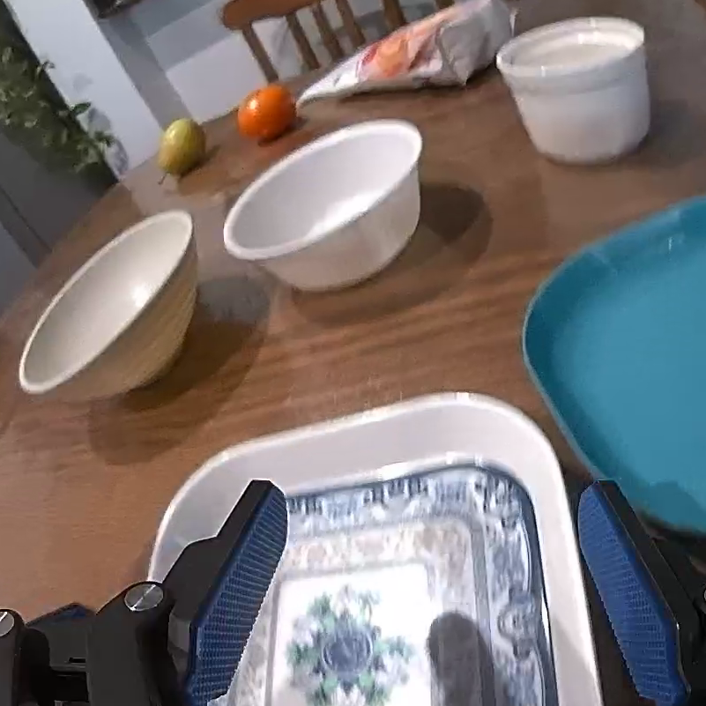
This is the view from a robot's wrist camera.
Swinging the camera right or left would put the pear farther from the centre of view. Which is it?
right
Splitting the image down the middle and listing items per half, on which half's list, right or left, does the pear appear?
left
